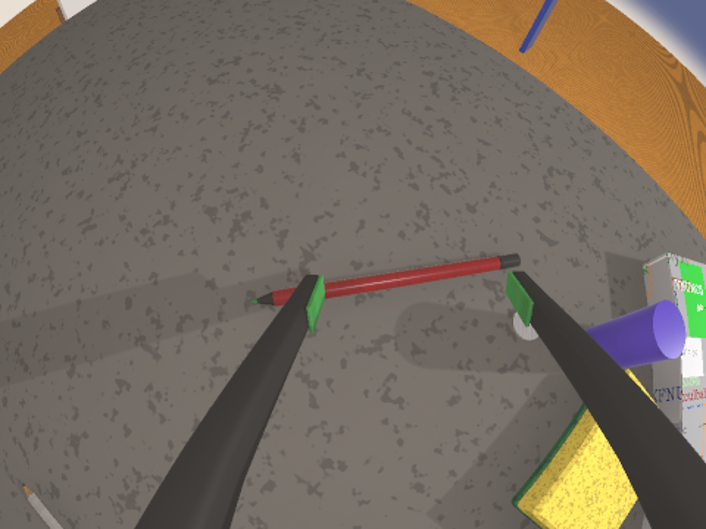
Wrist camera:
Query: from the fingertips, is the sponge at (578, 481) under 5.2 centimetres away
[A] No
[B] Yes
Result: [A] No
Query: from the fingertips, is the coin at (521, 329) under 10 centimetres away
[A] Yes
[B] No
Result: [A] Yes
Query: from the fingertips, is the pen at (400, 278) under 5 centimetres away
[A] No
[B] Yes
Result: [B] Yes
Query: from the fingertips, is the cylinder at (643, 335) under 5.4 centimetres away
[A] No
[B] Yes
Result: [A] No
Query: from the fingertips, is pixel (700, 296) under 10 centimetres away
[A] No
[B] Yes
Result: [A] No
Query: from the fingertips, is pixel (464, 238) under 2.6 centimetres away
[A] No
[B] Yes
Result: [A] No
